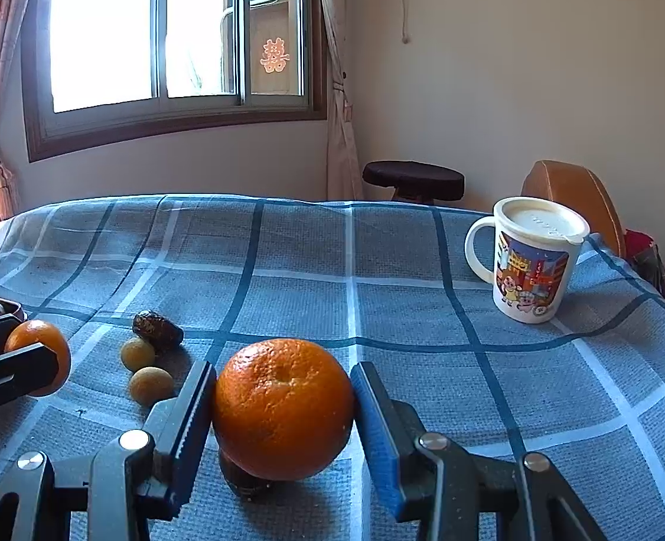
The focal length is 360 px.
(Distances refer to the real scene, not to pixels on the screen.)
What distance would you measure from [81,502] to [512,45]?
2.533m

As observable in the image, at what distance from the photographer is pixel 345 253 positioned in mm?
384

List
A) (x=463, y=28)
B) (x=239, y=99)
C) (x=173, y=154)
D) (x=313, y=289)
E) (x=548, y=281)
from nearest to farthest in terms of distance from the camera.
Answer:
(x=548, y=281) < (x=313, y=289) < (x=173, y=154) < (x=239, y=99) < (x=463, y=28)

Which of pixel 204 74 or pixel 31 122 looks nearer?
pixel 31 122

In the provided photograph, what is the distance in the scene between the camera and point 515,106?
6.240 ft

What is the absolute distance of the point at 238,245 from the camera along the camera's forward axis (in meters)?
0.385

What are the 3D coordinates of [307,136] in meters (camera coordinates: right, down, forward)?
(-0.137, -0.835, 2.164)

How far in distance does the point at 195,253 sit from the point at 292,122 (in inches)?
72.53

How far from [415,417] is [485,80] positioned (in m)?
2.422

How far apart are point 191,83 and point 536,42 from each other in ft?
6.656

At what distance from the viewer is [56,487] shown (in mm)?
52

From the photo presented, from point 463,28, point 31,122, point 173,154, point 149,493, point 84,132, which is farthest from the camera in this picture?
point 463,28

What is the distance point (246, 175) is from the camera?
1.801 metres

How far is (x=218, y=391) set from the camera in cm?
10.2

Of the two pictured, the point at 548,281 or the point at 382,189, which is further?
the point at 382,189

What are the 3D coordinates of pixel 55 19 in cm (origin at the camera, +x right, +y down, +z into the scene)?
(-94.8, -93.2, 77.5)

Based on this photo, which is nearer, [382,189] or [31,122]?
[31,122]

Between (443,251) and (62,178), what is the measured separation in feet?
4.041

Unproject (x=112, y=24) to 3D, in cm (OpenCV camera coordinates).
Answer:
(-82.9, -100.1, 99.9)

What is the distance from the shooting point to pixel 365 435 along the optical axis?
95 mm

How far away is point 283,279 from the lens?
359 millimetres

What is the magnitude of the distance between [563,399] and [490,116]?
2.249 metres

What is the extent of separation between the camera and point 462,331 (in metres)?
0.299
